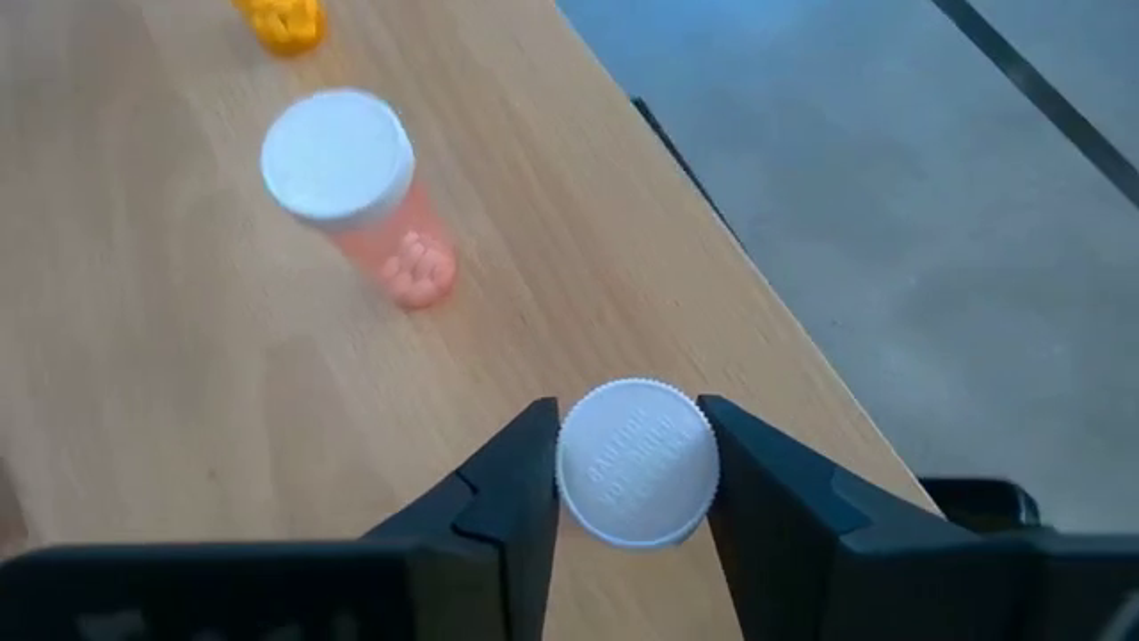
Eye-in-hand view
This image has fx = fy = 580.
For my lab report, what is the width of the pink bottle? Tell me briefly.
Probably around 23 mm.
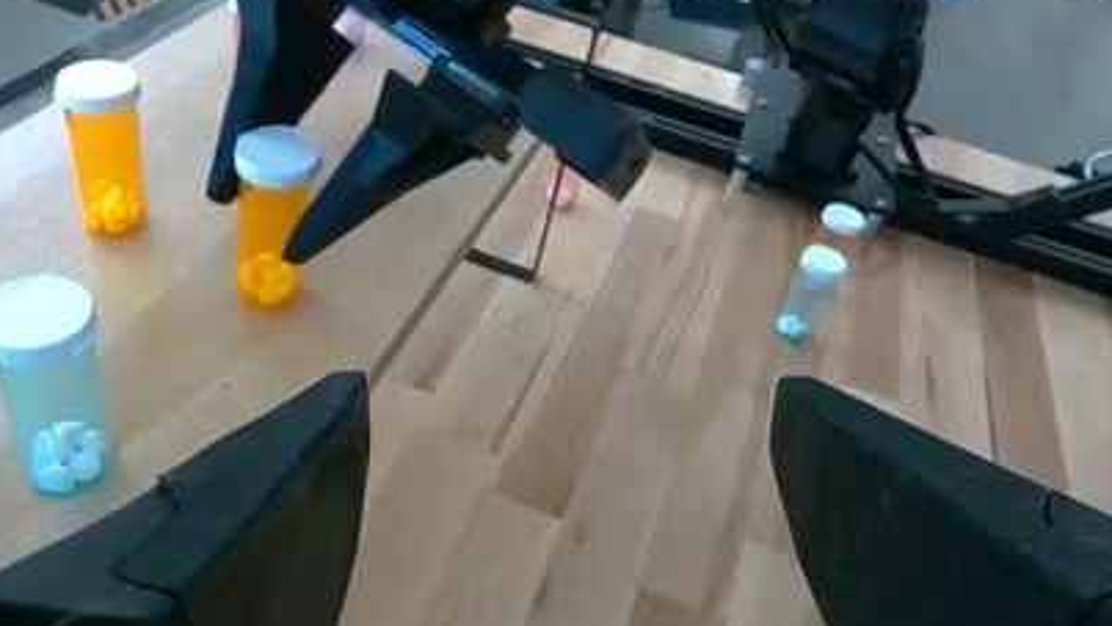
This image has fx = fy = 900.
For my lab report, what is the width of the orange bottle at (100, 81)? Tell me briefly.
Probably around 22 mm.
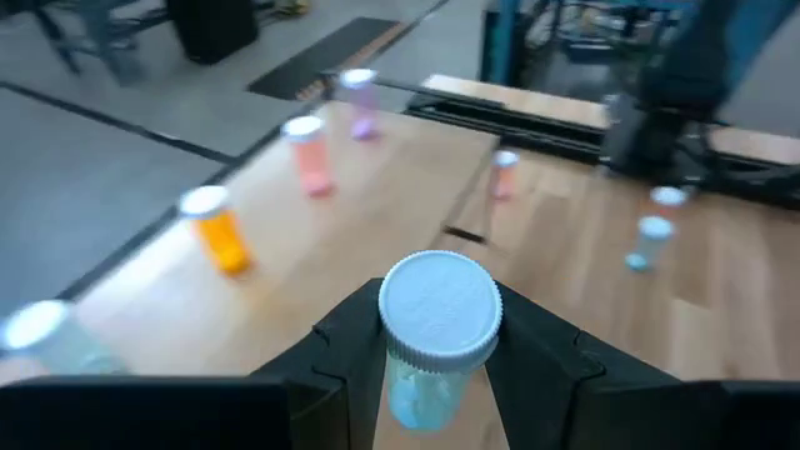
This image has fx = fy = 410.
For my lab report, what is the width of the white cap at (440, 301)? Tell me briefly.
Probably around 26 mm.
